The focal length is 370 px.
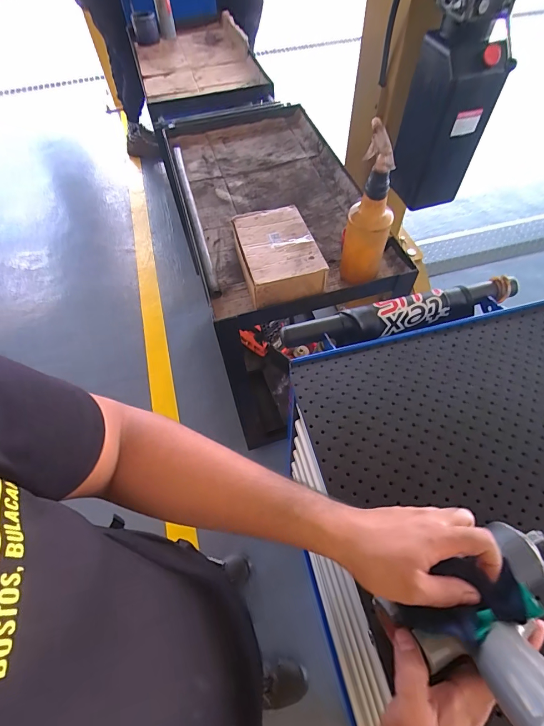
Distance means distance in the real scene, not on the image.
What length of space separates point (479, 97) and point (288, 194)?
21.19 inches

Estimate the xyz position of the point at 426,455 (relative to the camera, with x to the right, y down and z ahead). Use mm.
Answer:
(186, 111, 442)

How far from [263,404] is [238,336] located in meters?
0.309

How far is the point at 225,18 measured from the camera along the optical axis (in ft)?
5.438

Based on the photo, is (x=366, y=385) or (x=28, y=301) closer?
(x=366, y=385)

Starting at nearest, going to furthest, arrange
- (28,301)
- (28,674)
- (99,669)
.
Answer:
1. (28,674)
2. (99,669)
3. (28,301)

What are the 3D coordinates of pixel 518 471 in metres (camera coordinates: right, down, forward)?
(0.292, 0.128, 0.433)

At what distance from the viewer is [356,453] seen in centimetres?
44.4

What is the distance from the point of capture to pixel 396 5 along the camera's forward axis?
0.957 metres

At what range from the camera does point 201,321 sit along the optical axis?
1971mm

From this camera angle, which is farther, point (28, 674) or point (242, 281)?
point (242, 281)

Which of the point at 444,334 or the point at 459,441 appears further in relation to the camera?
the point at 444,334

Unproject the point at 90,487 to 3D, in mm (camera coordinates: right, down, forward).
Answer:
(-154, 105, 310)

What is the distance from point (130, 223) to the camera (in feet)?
7.761

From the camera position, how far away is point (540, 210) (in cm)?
223.9

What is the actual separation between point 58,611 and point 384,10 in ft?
4.627

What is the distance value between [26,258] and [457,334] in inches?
96.95

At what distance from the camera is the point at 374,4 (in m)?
1.063

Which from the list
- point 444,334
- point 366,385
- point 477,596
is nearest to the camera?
point 477,596

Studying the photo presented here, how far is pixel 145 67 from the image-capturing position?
65.04 inches

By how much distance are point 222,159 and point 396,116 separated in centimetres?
58.3

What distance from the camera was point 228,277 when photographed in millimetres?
863

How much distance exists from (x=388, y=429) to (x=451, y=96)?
0.935 m
